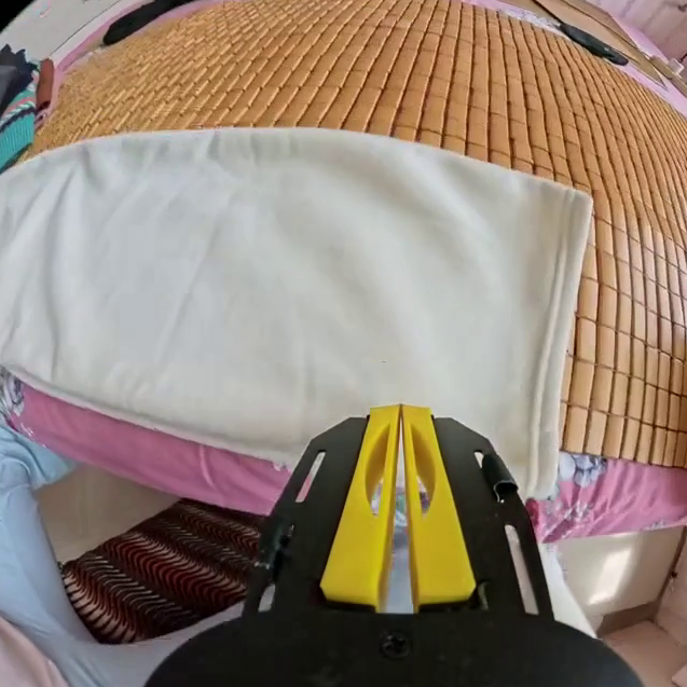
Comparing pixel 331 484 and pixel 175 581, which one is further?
pixel 175 581

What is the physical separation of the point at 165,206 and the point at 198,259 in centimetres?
8.9

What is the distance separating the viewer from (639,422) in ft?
0.689

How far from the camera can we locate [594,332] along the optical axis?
0.763ft

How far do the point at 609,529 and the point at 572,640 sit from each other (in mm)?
365

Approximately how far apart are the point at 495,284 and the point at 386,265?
0.089 m

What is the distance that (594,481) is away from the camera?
8.28 inches

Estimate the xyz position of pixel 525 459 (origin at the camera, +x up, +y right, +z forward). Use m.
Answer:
(-0.086, 0.139, 0.190)

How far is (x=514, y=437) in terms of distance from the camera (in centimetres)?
19.7

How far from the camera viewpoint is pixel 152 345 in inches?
9.51

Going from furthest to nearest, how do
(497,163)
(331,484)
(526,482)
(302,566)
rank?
(497,163) → (526,482) → (331,484) → (302,566)

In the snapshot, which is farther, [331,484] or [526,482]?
[526,482]

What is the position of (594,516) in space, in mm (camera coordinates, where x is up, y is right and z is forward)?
(-172, 263, 207)

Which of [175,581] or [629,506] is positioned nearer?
[629,506]

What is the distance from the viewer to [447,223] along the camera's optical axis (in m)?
0.236

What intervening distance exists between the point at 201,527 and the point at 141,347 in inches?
20.16

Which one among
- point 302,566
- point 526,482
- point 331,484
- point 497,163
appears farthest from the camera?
point 497,163

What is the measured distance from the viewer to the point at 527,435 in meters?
0.196

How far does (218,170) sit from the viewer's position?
0.915 ft

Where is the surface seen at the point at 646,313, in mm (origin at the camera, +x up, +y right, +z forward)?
(56, 334, 232)

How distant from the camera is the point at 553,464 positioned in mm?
185

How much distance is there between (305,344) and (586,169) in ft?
1.325

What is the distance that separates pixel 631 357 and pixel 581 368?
0.077 metres
